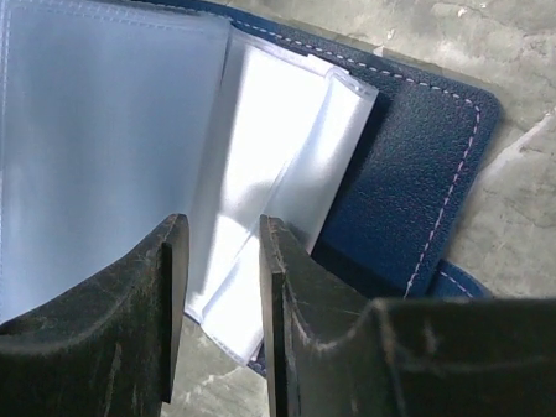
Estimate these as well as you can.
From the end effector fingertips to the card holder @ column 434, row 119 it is 6.3 cm.
